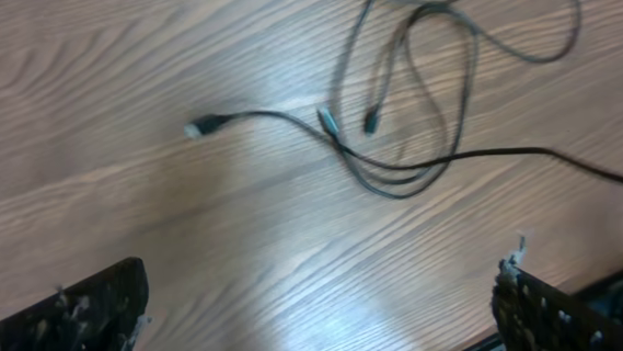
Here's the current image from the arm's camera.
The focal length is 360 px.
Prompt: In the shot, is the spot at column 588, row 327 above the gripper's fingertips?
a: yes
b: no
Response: b

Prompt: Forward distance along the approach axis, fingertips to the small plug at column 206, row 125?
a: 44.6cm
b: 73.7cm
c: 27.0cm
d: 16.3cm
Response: c

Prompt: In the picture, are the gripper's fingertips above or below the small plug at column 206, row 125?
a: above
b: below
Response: b

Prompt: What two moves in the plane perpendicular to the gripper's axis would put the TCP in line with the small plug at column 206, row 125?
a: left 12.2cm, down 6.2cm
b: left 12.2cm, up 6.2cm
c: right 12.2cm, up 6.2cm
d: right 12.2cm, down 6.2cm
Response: a

